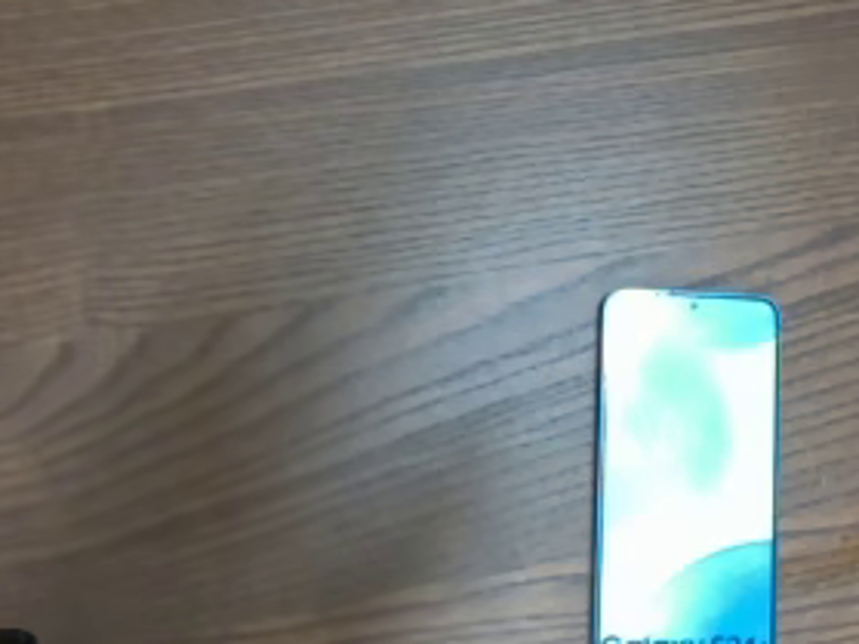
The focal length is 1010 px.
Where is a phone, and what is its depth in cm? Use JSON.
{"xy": [691, 343], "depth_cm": 41.6}
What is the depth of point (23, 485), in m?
0.383
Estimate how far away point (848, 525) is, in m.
0.428
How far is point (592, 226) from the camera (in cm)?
42.3
